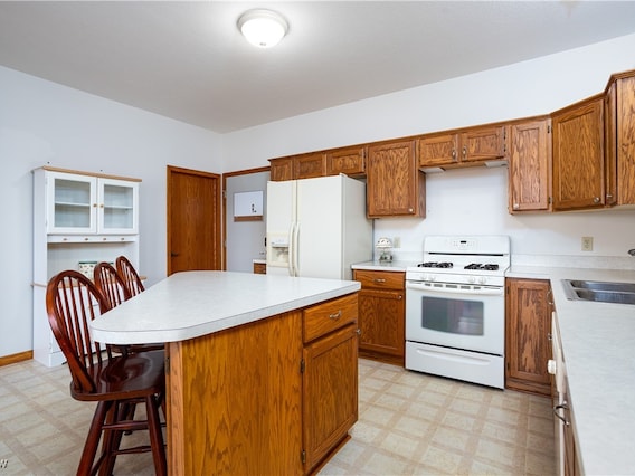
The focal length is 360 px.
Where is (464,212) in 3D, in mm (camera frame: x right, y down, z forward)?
(1385, -238, 3431)

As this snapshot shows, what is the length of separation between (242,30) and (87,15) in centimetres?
104

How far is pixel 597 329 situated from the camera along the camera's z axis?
111 centimetres

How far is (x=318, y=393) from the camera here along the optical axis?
1692mm

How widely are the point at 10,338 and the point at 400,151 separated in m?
4.01

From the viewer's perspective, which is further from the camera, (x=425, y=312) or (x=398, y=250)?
(x=398, y=250)

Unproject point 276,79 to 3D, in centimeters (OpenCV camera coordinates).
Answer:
(-40, -153, 343)

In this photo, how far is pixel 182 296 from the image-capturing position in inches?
64.4

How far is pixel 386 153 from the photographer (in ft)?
11.5

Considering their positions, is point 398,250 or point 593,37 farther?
point 398,250

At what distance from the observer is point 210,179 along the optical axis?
17.0 ft

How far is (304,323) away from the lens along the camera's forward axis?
1.61 m

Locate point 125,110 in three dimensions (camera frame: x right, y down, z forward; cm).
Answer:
(-222, -148, 403)

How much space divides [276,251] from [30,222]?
2.38 metres

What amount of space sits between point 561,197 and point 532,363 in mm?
1234

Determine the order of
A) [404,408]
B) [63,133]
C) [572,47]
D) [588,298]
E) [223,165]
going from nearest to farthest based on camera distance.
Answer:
[588,298] → [404,408] → [572,47] → [63,133] → [223,165]

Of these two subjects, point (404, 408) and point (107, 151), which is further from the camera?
point (107, 151)

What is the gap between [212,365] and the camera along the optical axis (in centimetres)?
121

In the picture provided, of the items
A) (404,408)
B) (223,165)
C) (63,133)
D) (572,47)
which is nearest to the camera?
(404,408)

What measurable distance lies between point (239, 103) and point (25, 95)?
203cm

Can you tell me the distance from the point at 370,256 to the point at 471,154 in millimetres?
1413

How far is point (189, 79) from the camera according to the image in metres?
3.40

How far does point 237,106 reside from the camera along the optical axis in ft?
13.6
